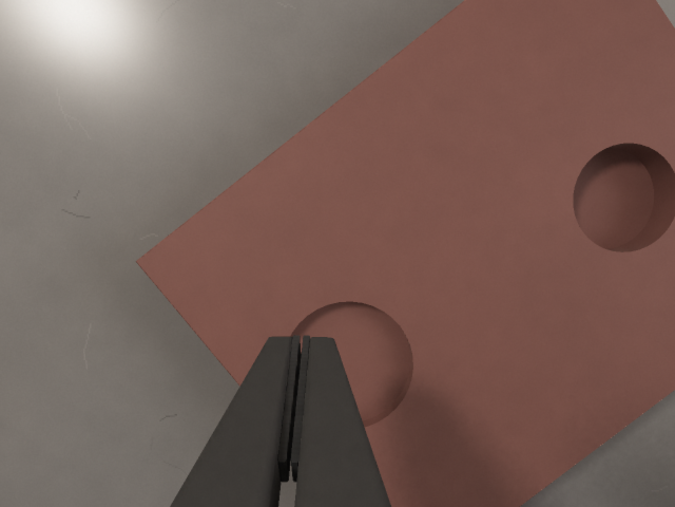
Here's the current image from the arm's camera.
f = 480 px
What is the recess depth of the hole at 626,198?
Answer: About 1.4 centimetres
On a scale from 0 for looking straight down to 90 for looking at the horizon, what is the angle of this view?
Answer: About 6°
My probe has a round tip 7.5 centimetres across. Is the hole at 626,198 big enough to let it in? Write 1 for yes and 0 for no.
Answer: 0
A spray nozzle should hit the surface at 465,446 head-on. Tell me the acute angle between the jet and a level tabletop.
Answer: About 90°
